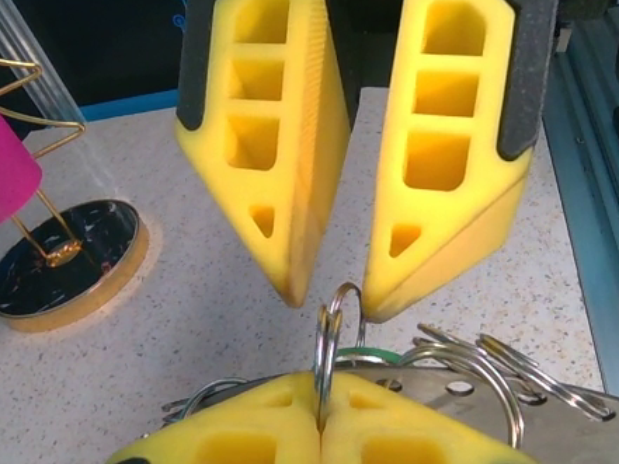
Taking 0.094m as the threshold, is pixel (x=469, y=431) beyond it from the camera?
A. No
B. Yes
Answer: A. No
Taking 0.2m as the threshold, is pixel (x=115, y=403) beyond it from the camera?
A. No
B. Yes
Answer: B. Yes
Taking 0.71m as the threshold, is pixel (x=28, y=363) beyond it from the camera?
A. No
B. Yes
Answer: A. No
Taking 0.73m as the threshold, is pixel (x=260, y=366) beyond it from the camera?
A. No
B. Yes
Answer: A. No
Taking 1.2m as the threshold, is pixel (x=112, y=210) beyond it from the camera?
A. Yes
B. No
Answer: B. No
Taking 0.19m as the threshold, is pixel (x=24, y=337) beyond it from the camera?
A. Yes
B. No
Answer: A. Yes
